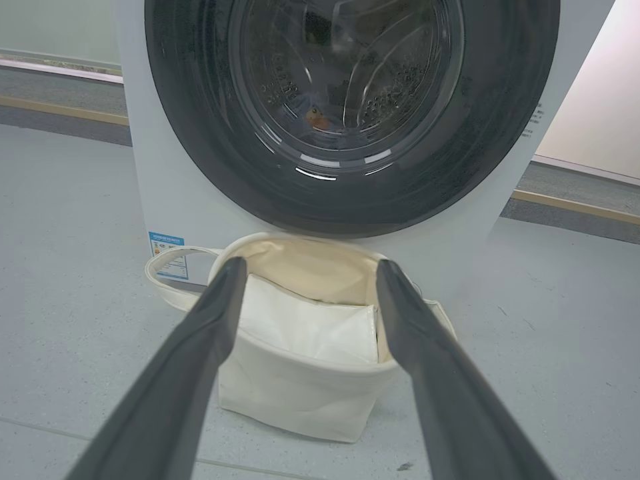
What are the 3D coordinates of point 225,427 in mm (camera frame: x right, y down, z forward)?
(-147, 289, 507)

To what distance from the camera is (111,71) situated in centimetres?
132.8

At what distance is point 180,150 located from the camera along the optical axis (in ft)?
1.649

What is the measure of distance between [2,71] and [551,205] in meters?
2.231

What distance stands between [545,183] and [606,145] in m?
0.491

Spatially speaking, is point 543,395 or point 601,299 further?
point 601,299

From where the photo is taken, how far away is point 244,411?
19.59 inches

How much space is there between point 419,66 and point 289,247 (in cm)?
34.1

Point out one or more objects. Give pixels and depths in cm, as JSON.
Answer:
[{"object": "clothes", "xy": [317, 120], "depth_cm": 56.3}]

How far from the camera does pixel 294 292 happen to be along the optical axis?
0.631 m

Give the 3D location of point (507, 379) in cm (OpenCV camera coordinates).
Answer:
(37.1, 27.9, 65.1)

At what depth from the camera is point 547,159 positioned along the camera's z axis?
4.567 feet

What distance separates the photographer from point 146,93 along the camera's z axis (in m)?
0.450

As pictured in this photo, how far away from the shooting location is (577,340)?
2.519 feet

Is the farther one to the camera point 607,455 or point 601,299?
point 601,299

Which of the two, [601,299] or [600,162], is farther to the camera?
[600,162]

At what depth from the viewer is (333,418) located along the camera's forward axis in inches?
17.78

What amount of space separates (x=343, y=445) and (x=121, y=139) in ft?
4.254
